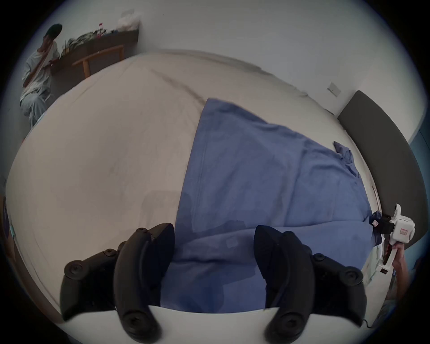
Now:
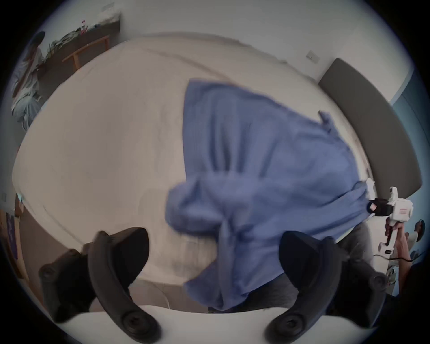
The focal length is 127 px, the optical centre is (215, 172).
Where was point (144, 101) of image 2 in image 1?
[107, 184]
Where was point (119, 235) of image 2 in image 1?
on the gripper
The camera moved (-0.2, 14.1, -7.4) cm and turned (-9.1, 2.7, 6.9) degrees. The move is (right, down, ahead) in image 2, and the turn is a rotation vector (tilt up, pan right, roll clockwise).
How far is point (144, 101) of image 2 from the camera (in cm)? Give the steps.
Match in image 1: (107, 184)
Lens distortion: too large to triangulate
Estimated depth ≈ 18.7 cm
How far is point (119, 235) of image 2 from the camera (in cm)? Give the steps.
Match in image 1: it moves with the camera, so can't triangulate
Estimated depth ≈ 5.7 cm
